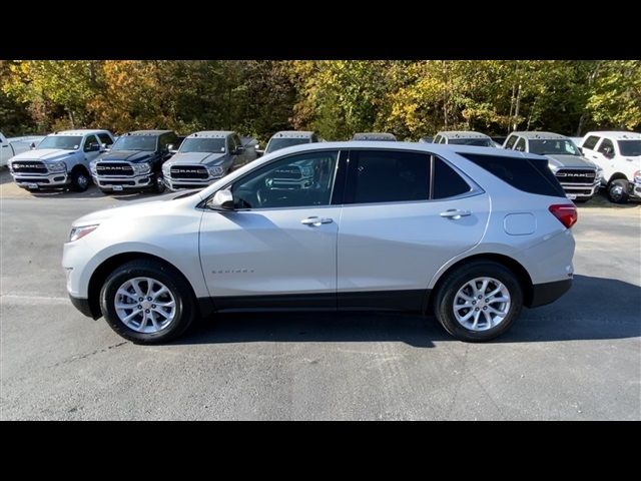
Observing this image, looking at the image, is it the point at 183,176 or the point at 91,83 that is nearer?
the point at 183,176

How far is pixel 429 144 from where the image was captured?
3664mm

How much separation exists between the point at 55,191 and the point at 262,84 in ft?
40.5

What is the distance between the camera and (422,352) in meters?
3.54

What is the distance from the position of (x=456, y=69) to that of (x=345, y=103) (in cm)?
523

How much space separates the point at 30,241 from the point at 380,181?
21.9ft

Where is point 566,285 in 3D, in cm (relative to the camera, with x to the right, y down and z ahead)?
(223, 40, 370)

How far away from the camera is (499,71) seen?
1516 centimetres

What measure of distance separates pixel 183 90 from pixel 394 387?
20364 millimetres

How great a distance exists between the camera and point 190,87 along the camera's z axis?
20266 millimetres

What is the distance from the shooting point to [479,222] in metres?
3.50

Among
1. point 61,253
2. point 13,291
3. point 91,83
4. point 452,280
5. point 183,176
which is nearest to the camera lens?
point 452,280

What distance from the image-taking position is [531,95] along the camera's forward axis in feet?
56.8

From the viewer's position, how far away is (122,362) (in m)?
3.43

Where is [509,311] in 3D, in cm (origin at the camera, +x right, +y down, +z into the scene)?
(168, 63, 364)

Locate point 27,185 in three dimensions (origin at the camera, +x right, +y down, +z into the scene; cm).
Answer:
(-863, -161, 1204)

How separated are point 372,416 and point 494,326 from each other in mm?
1576

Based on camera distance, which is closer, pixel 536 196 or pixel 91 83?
pixel 536 196

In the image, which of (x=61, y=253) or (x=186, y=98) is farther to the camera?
(x=186, y=98)

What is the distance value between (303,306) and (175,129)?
19.4 m

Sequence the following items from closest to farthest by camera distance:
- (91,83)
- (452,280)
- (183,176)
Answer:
(452,280) < (183,176) < (91,83)

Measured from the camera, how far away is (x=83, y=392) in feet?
9.99

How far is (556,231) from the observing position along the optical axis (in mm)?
3576
